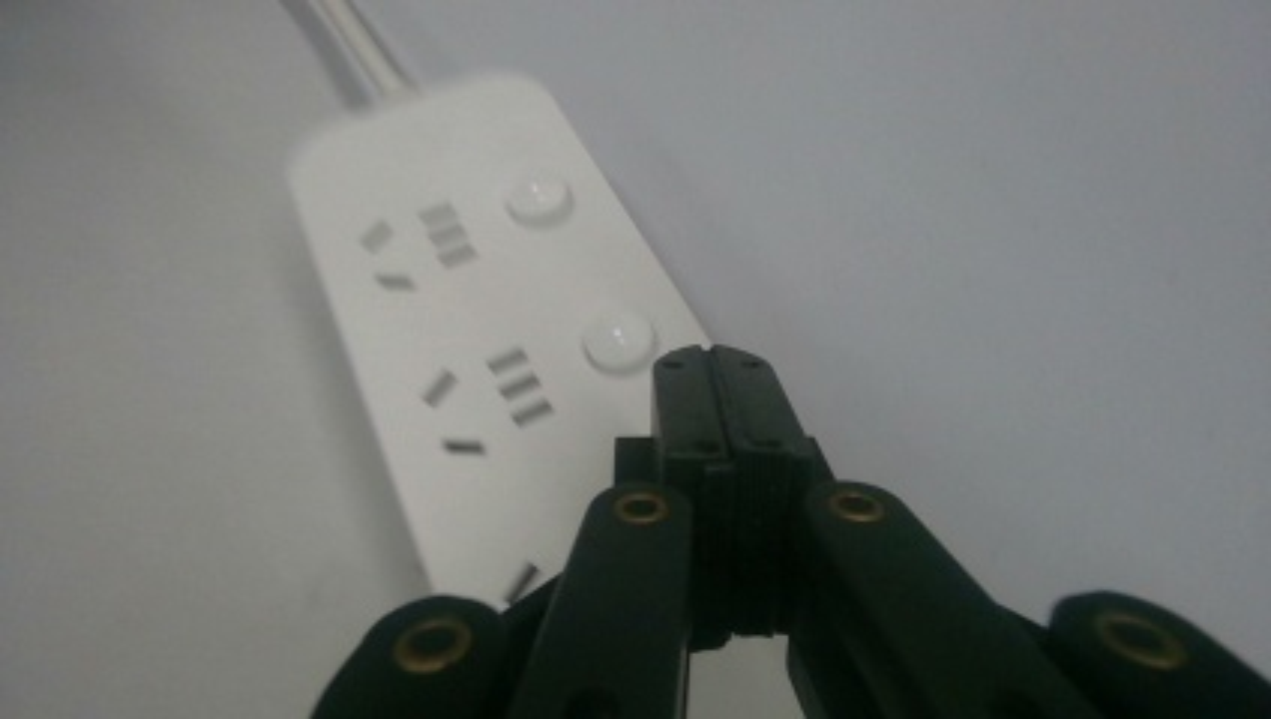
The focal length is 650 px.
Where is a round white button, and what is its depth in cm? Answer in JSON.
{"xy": [619, 337], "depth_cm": 13.4}
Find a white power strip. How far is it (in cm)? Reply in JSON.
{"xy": [511, 307], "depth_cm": 13.8}
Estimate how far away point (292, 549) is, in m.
0.14
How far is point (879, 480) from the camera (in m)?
0.15
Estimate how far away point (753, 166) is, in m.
0.20
